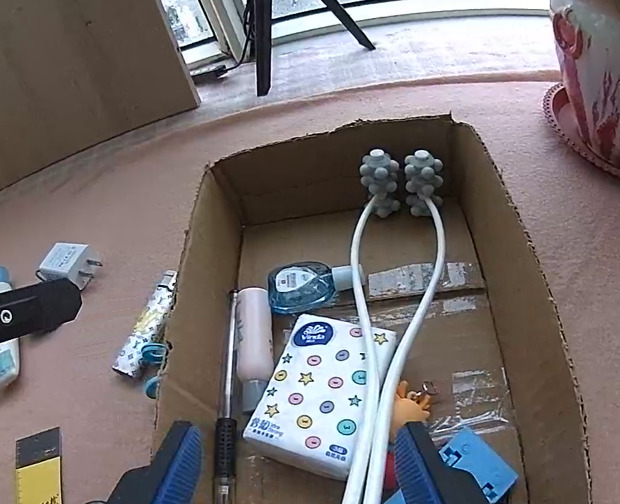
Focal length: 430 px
* **farther of the spot at x=592, y=463 and the spot at x=186, y=438:** the spot at x=592, y=463
* **distance camera to the spot at x=360, y=50:** 47.9 cm
* **farther target (the spot at x=480, y=151, the spot at x=531, y=485):** the spot at x=480, y=151
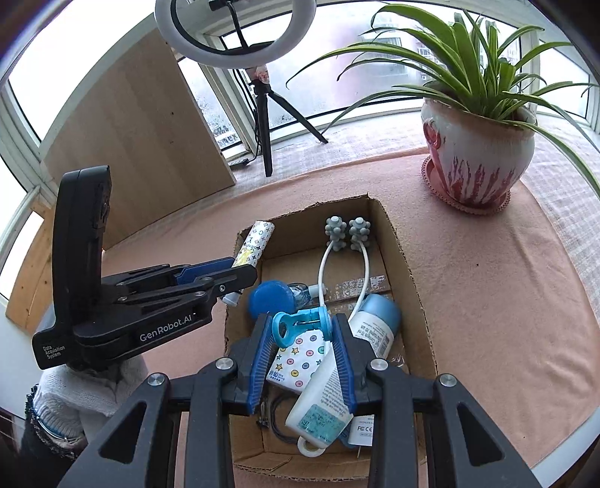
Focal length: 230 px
* **farther of the spot at x=301, y=272 and the spot at x=306, y=172:** the spot at x=306, y=172
* **distance camera to the spot at x=122, y=322:** 8.8 cm
* **farther target (the spot at x=300, y=187, the spot at x=160, y=276):** the spot at x=300, y=187
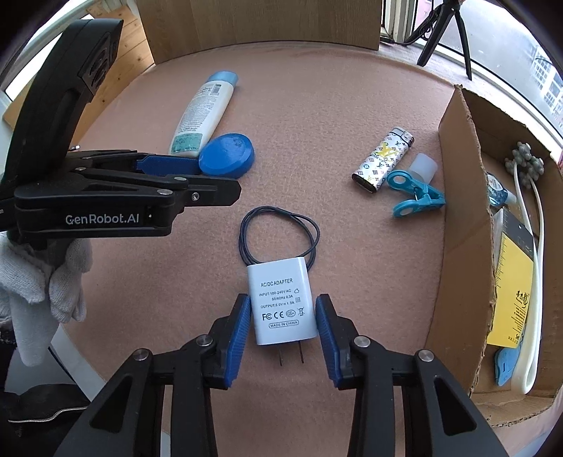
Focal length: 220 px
* **farther of the spot at x=173, y=155 and the spot at x=242, y=258:** the spot at x=173, y=155
* **distance camera to the spot at x=388, y=228:** 14.4 cm
* **farther target (the spot at x=386, y=248, the spot at x=284, y=309):** the spot at x=386, y=248
